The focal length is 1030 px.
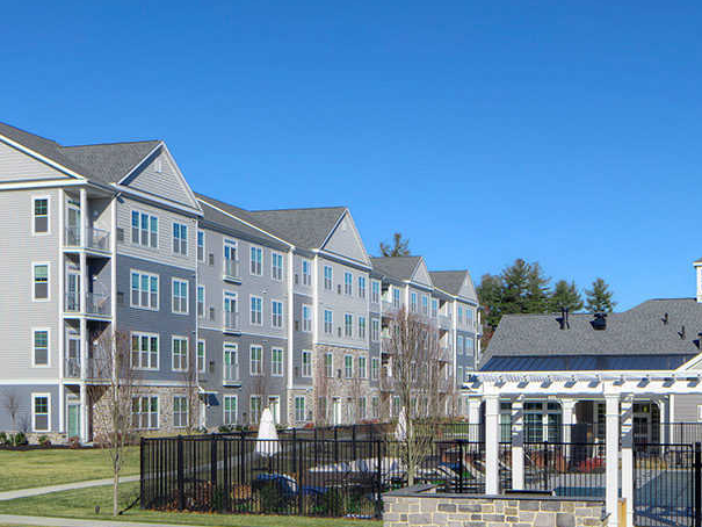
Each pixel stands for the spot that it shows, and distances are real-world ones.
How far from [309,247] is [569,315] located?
724 inches

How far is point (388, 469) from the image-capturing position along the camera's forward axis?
2363 centimetres

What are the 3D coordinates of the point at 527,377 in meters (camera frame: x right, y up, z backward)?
(2.80, -1.82, -16.10)

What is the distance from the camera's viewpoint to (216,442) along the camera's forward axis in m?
21.6

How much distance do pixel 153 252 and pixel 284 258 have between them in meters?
13.5

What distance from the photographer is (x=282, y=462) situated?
73.3 feet

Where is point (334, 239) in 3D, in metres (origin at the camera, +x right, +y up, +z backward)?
(-0.93, 1.44, -65.24)

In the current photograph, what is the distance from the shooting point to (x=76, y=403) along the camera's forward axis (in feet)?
139

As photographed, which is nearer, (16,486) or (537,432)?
(16,486)

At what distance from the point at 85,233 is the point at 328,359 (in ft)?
77.0

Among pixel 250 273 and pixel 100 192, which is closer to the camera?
pixel 100 192

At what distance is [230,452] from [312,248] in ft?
133

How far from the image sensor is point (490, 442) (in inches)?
598

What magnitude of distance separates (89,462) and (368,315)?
3928 cm

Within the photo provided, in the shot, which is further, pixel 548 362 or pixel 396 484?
pixel 548 362

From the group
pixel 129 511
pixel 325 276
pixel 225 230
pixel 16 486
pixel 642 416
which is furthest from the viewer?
pixel 325 276

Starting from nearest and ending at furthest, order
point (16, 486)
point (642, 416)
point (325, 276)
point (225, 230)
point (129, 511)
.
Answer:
point (129, 511) → point (16, 486) → point (642, 416) → point (225, 230) → point (325, 276)

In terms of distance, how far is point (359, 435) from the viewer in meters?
46.8

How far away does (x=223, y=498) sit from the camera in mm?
20975

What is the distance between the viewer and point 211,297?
52.1 m

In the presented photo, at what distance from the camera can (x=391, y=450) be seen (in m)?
22.8

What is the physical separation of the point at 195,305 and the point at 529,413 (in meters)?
18.3

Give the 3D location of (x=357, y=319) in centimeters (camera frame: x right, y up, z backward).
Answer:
(55, -382, -6917)
